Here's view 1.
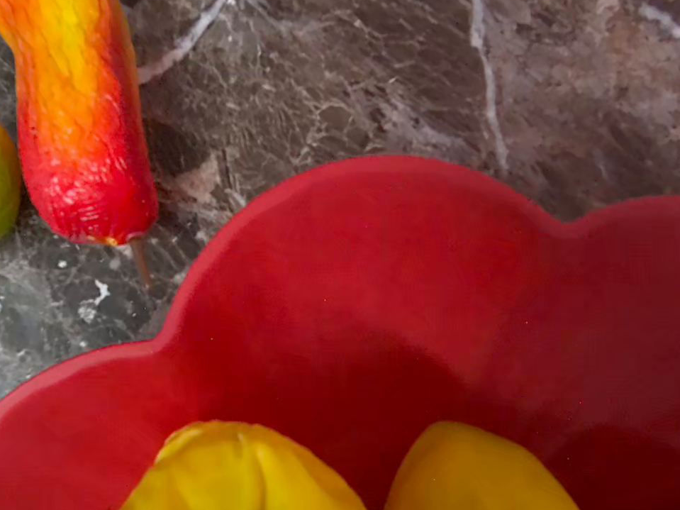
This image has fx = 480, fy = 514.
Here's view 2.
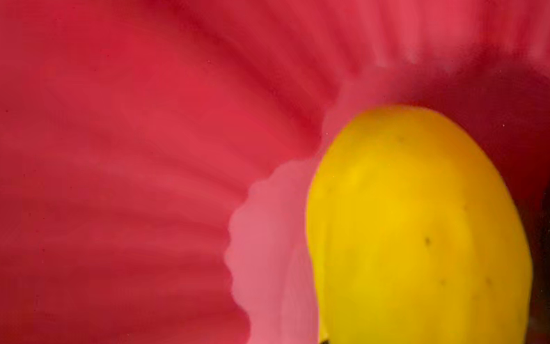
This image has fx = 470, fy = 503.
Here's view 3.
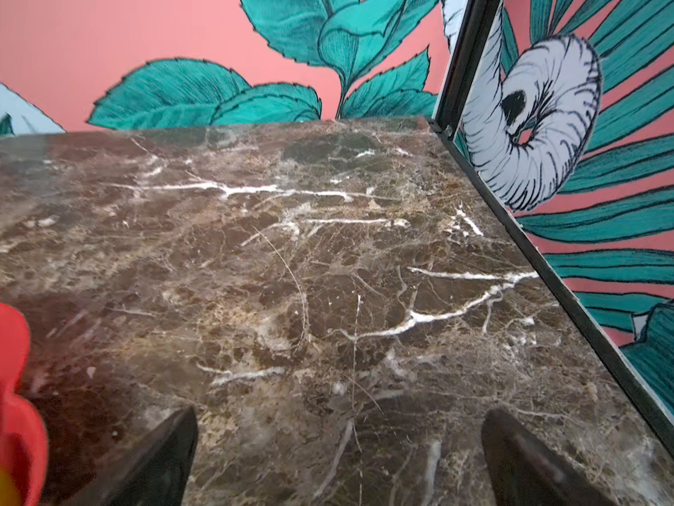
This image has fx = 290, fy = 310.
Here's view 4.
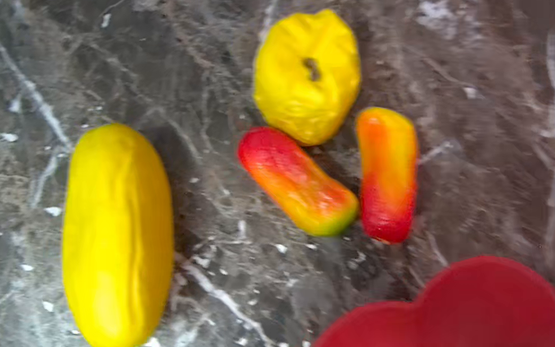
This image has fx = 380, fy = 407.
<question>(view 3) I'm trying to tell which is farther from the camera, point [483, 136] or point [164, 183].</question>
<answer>Looks like point [483, 136].</answer>
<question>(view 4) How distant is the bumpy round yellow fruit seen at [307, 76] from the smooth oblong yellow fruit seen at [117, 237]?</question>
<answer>approx 12.6 centimeters</answer>
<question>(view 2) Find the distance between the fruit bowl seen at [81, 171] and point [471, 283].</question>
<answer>About 8.7 centimeters apart.</answer>
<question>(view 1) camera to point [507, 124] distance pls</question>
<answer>About 17.1 centimeters from the camera.</answer>
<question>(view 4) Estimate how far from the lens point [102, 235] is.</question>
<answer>20.3 centimeters from the camera.</answer>
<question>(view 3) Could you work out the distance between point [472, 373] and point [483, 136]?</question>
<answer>The distance is about 34.4 centimeters.</answer>
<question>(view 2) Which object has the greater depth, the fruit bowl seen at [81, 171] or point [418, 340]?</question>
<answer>The farther one is the fruit bowl seen at [81, 171].</answer>
